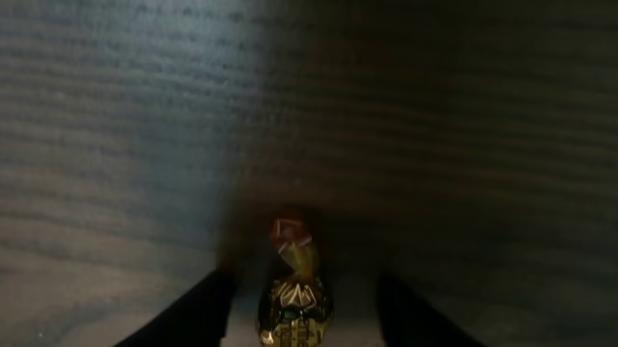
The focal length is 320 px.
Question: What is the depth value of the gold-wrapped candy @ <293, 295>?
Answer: 0.080 meters, roughly.

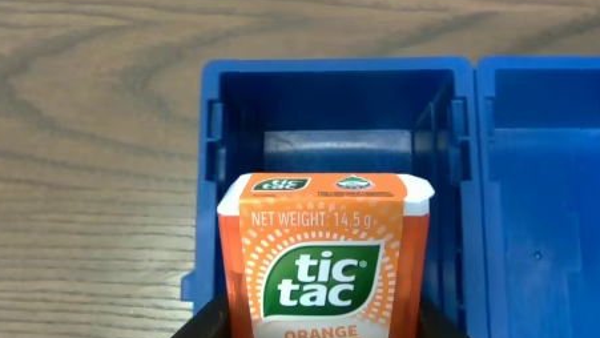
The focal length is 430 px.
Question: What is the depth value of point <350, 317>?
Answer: 0.078 meters, roughly.

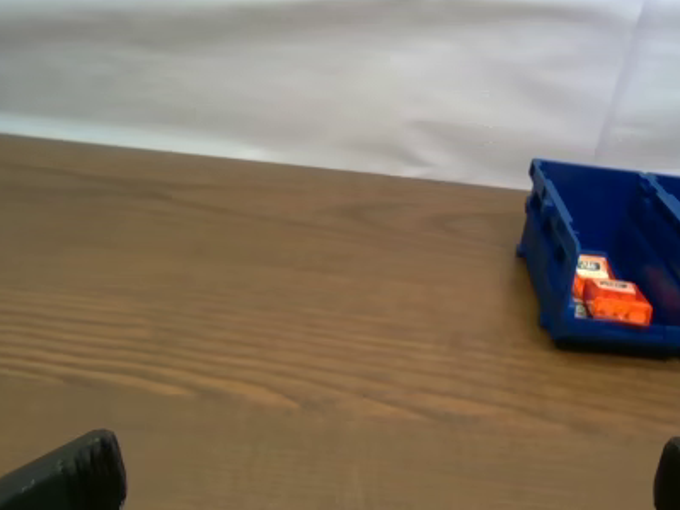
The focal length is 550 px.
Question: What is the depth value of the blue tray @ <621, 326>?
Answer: 0.351 meters, roughly.

